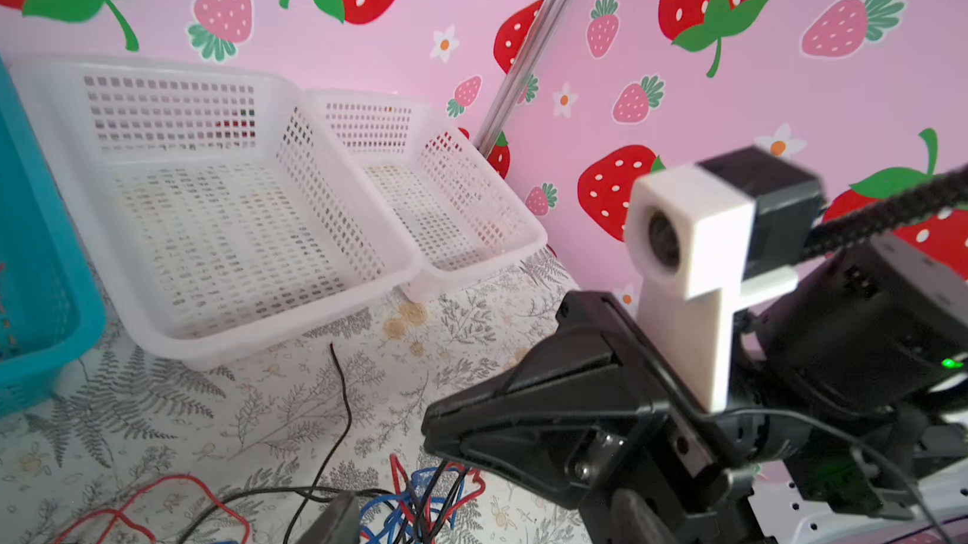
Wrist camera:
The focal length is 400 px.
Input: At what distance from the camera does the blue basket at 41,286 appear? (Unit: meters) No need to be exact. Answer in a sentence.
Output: I'd estimate 0.31 meters.
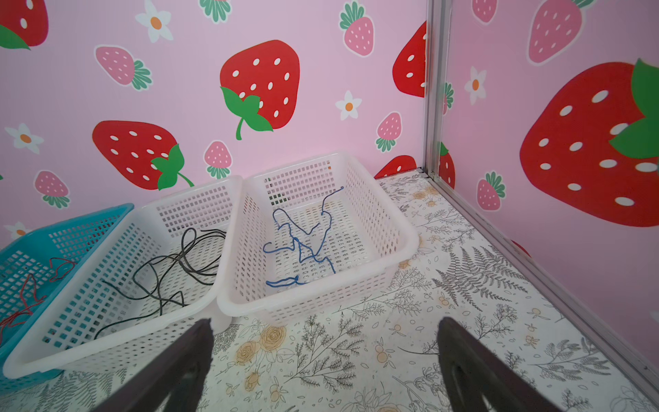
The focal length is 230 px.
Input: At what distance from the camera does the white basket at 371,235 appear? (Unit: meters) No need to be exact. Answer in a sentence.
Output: I'd estimate 0.42 meters.
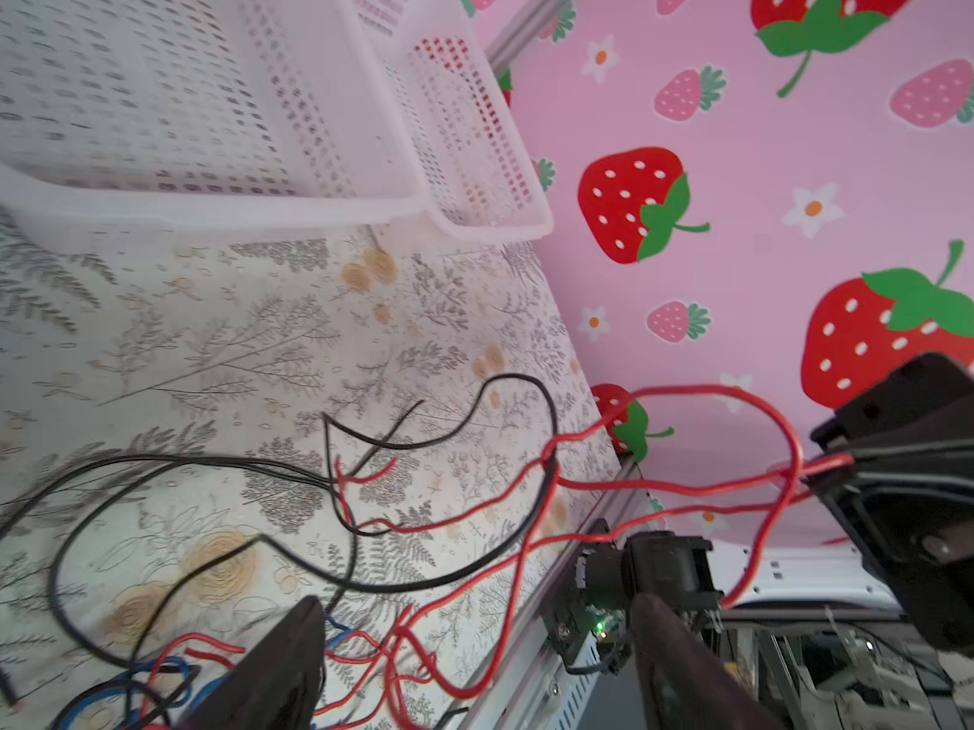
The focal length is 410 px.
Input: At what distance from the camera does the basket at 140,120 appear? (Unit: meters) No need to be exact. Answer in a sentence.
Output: I'd estimate 0.28 meters.
